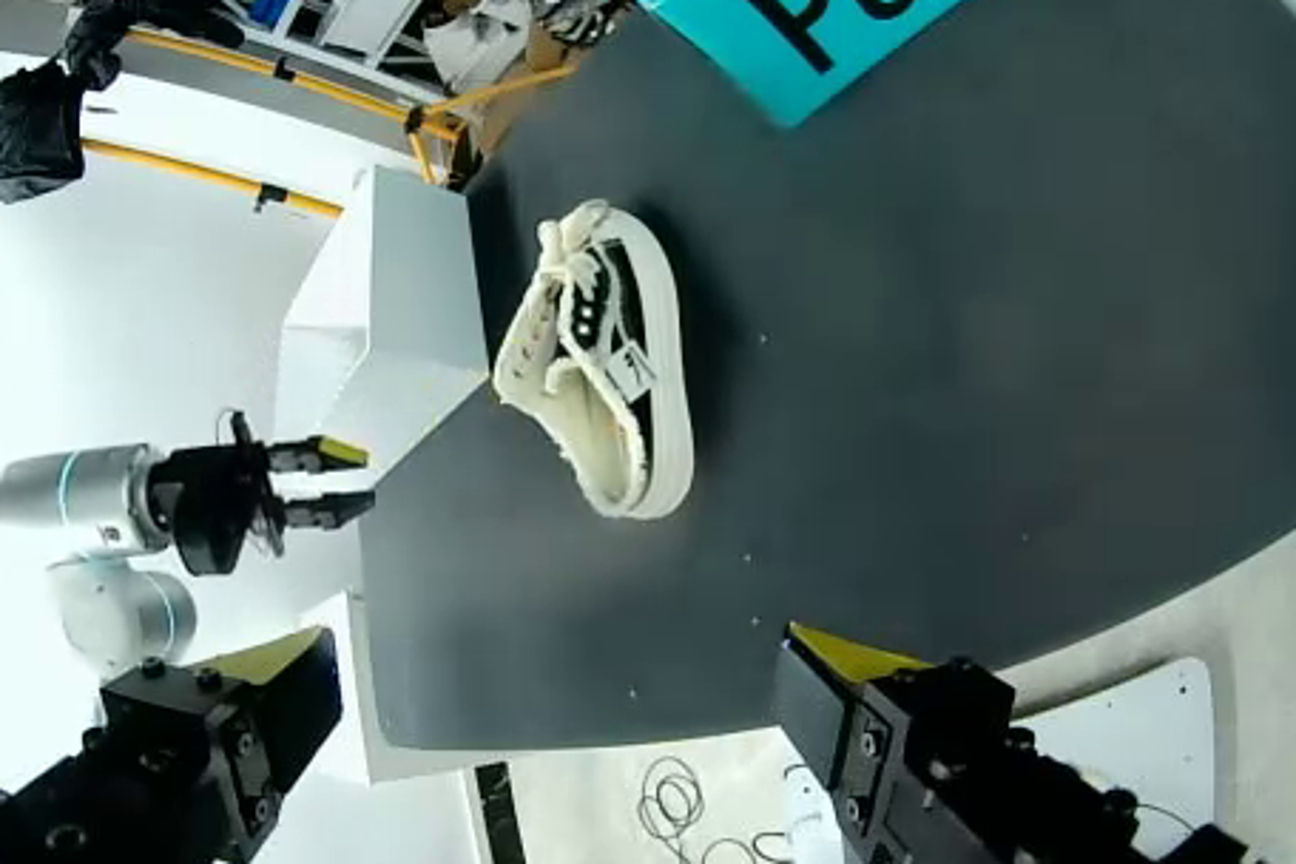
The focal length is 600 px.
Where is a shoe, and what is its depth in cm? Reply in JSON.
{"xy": [601, 362], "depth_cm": 38.8}
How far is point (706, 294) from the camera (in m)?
0.427
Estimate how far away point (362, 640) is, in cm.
122.6
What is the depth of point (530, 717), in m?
0.508
